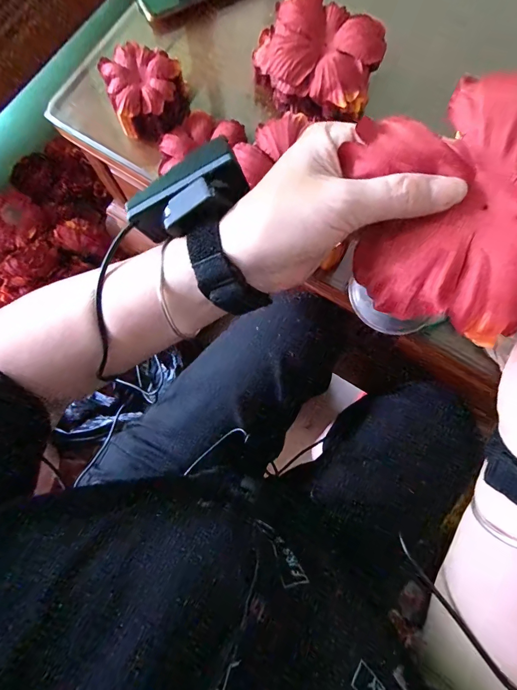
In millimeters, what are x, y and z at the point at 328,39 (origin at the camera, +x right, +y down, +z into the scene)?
(71, -313, 378)

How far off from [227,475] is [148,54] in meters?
0.459

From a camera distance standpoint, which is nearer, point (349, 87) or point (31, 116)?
point (349, 87)

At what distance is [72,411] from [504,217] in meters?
0.740

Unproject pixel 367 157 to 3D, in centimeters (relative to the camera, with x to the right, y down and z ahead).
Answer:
(5.6, -9.7, 19.1)

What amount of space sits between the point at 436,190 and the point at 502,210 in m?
0.034

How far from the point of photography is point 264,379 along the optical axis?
426 millimetres

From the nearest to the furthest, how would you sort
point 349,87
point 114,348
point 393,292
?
1. point 393,292
2. point 114,348
3. point 349,87

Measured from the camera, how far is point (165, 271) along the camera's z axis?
212 mm

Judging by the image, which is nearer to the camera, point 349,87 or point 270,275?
point 270,275

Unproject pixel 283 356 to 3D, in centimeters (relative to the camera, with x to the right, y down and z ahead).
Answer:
(2.9, 1.3, 42.5)

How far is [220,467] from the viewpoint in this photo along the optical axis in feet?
1.375

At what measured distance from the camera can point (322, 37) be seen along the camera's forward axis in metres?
0.377

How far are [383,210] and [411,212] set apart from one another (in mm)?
15

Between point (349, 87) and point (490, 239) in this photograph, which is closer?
point (490, 239)

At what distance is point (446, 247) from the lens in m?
0.189

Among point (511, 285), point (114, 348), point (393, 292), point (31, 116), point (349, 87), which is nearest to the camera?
point (511, 285)

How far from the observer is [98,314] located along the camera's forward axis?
0.233 metres

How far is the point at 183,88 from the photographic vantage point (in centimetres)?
41.4

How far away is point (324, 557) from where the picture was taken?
14.85 inches

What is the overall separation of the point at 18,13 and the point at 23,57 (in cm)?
6.8

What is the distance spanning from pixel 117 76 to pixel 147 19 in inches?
5.51

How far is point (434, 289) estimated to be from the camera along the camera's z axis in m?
0.192
